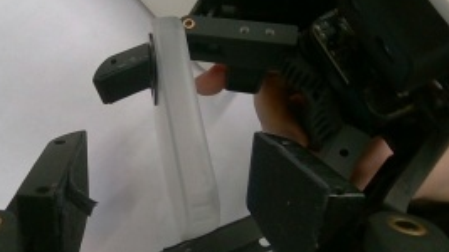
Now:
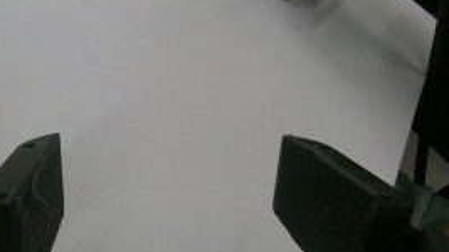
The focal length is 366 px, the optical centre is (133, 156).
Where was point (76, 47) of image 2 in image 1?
out of view
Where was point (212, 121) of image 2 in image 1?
[113, 239]
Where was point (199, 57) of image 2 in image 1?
[108, 166]
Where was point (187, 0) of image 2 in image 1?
hidden
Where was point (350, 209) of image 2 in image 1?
on the gripper
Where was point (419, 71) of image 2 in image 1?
hidden
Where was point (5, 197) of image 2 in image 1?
on the gripper
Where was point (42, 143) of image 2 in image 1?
on the gripper
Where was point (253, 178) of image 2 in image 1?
out of view
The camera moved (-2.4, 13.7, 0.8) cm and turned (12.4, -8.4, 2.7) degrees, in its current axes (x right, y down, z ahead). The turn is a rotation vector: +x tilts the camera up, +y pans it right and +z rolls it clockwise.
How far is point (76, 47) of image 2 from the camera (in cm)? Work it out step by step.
In image 1: out of view, so can't triangulate
Depth ≈ 22.5 cm
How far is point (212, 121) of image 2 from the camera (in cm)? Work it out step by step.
In image 1: (113, 239)
Lens distortion: small
Corrected for the turn = (113, 239) rotated by (-12.4, 8.4, -2.7) degrees = (174, 328)
Shift in y = 328 − 121 = 207 px
Pixels from centre = 328 − 156 = 172 px
Depth = (focal length × move down − pixels from centre × move ahead) ÷ shift = (366 × 13.7 − 172 × 0.8) ÷ 207 = (5014.2 − 137.6) ÷ 207 = 4876.6 ÷ 207 = 23.6 cm
